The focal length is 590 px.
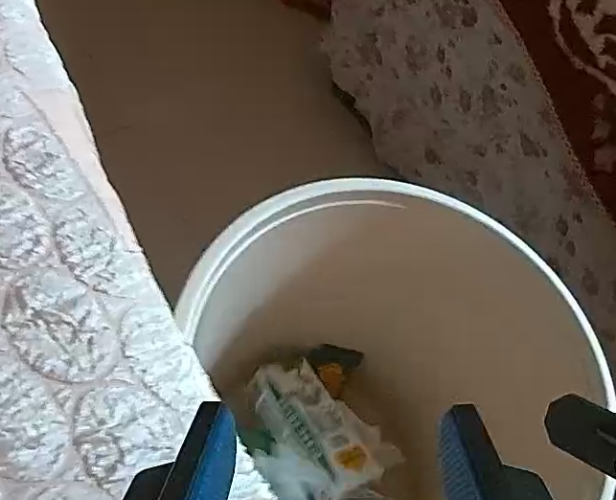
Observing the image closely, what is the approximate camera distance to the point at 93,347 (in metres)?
0.172

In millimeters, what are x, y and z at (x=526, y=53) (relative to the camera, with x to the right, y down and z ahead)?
(233, -215, 583)

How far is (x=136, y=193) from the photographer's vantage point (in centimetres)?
79.2

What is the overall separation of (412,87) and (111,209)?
656mm

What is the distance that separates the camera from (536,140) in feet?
1.992

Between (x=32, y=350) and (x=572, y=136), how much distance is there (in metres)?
0.535

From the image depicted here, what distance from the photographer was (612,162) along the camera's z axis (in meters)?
0.508

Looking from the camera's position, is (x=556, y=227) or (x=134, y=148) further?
(x=134, y=148)

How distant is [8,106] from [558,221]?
55.9cm

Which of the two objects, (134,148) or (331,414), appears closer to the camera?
(331,414)

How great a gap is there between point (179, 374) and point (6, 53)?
17.8 centimetres

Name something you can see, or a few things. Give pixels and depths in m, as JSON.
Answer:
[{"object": "white round bin", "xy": [402, 249], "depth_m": 0.396}, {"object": "floral sofa", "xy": [536, 38], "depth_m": 0.561}]

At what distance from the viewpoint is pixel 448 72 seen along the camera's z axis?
2.338 feet

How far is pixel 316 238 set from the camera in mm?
374

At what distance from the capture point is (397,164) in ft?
2.916

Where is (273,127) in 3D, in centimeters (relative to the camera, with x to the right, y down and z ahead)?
(-5.6, -19.5, 92.9)

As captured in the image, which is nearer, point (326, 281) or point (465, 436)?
point (465, 436)

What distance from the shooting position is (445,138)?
0.757 m
